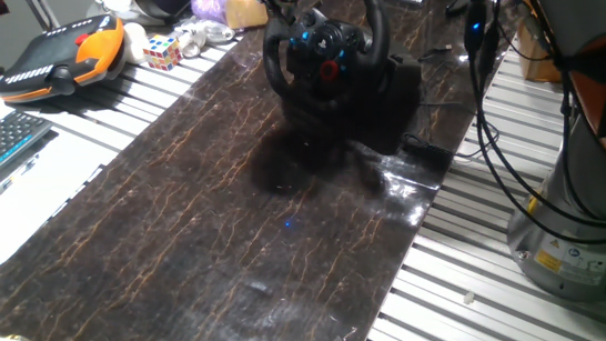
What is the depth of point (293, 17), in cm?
91.4
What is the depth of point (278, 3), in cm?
87.0
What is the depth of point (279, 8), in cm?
87.7
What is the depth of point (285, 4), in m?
0.825
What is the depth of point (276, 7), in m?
0.872
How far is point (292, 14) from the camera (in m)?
0.909
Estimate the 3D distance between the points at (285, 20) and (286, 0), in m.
0.090
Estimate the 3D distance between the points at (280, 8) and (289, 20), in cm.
3.7
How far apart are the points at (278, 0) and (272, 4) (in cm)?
1.4
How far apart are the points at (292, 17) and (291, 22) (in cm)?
1.0
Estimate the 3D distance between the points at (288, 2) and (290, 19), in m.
0.086
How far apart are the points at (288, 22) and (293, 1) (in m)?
0.087
